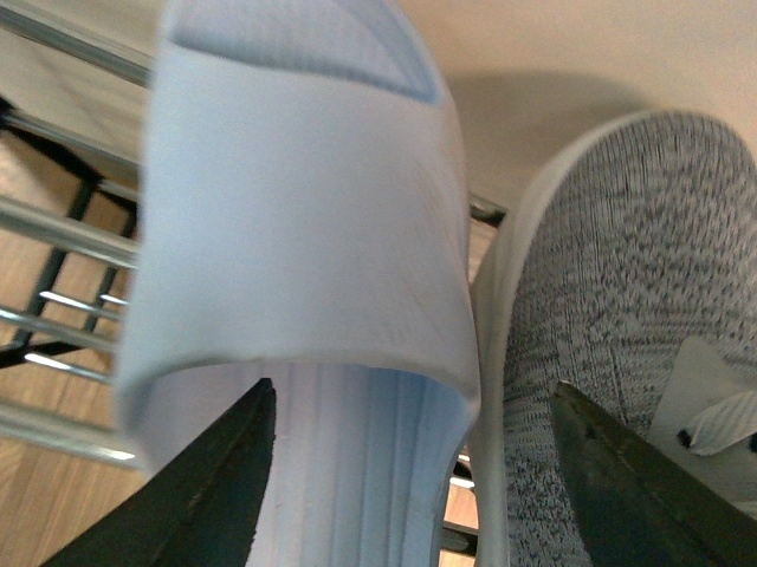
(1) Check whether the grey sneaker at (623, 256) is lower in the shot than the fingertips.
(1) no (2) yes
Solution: (1) no
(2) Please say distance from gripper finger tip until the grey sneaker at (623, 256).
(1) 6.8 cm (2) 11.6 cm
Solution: (1) 6.8 cm
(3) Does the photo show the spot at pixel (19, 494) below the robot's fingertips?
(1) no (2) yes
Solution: (2) yes
